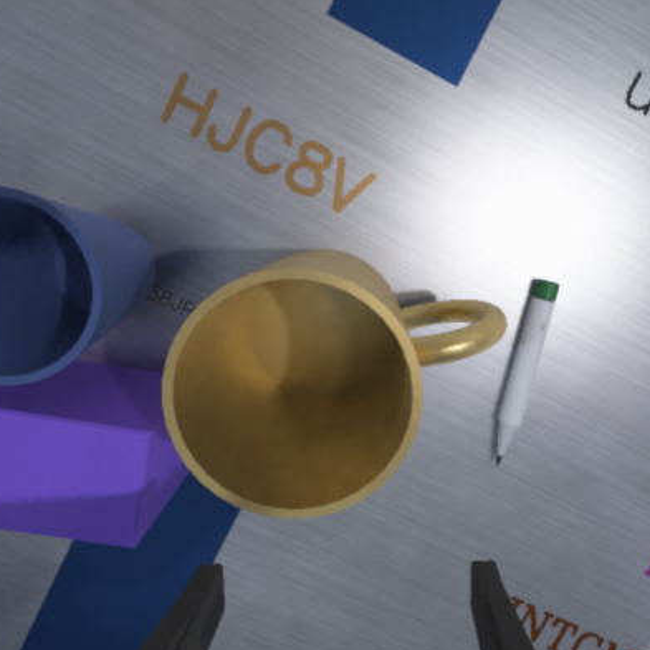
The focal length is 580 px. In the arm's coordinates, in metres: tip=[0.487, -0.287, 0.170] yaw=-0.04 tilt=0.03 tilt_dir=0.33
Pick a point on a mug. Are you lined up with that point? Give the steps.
Mug: at (308, 382)
Spot straight below the gripper: (357, 415)
Gap right in the picture ≈ -0.024 m
Gap up in the picture ≈ 0.018 m
Picture right, in the arm's axes = (cos(yaw), sin(yaw)) = (cos(-0.04), sin(-0.04)) = (0.999, -0.040)
Picture up, in the arm's axes = (-sin(yaw), cos(yaw)) = (0.040, 0.999)
Move = gap right * picture right + gap up * picture up = -0.024 * (0.999, -0.040) + 0.018 * (0.040, 0.999) = (-0.023, 0.019) m
Goal = tip + move = (0.487, -0.287) + (-0.023, 0.019) = (0.464, -0.268) m
Length of the move = sqrt((-0.023)^2 + 0.019^2) = 0.030 m
Lined up (within 0.02 m)? 0.030 >= 0.02, so no
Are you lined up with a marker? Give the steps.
Marker: at (526, 361)
Spot straight below the gripper: (357, 415)
Gap right in the picture ≈ 0.080 m
Gap up in the picture ≈ 0.029 m
Picture right, in the arm's axes = (cos(yaw), sin(yaw)) = (cos(-0.04), sin(-0.04)) = (0.999, -0.040)
Picture up, in the arm's axes = (-sin(yaw), cos(yaw)) = (0.040, 0.999)
Move = gap right * picture right + gap up * picture up = 0.080 * (0.999, -0.040) + 0.029 * (0.040, 0.999) = (0.081, 0.026) m
Goal = tip + move = (0.487, -0.287) + (0.081, 0.026) = (0.568, -0.261) m
Length of the move = sqrt(0.081^2 + 0.026^2) = 0.085 m
Lined up (within 0.02 m)? 0.085 >= 0.02, so no
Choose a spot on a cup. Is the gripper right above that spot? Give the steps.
Cup: at (15, 281)
Spot straight below the gripper: (357, 415)
Gap right in the picture ≈ -0.140 m
Gap up in the picture ≈ 0.069 m
Picture right, in the arm's axes = (cos(yaw), sin(yaw)) = (cos(-0.04), sin(-0.04)) = (0.999, -0.040)
Picture up, in the arm's axes = (-sin(yaw), cos(yaw)) = (0.040, 0.999)
Move = gap right * picture right + gap up * picture up = -0.140 * (0.999, -0.040) + 0.069 * (0.040, 0.999) = (-0.137, 0.075) m
Goal = tip + move = (0.487, -0.287) + (-0.137, 0.075) = (0.350, -0.212) m
Length of the move = sqrt((-0.137)^2 + 0.075^2) = 0.156 m
Lined up (within 0.02 m)? 0.156 >= 0.02, so no
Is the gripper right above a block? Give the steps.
Block: at (23, 450)
Spot straight below the gripper: (357, 415)
Gap right in the picture ≈ -0.118 m
Gap up in the picture ≈ 0.013 m (measured in the arm's xy plane; from this camera angle, the point appears below the landing spot)
Picture right, in the arm's axes = (cos(yaw), sin(yaw)) = (cos(-0.04), sin(-0.04)) = (0.999, -0.040)
Picture up, in the arm's axes = (-sin(yaw), cos(yaw)) = (0.040, 0.999)
Move = gap right * picture right + gap up * picture up = -0.118 * (0.999, -0.040) + 0.013 * (0.040, 0.999) = (-0.117, 0.018) m
Goal = tip + move = (0.487, -0.287) + (-0.117, 0.018) = (0.370, -0.269) m
Length of the move = sqrt((-0.117)^2 + 0.018^2) = 0.118 m
Lined up (within 0.02 m)? 0.118 >= 0.02, so no
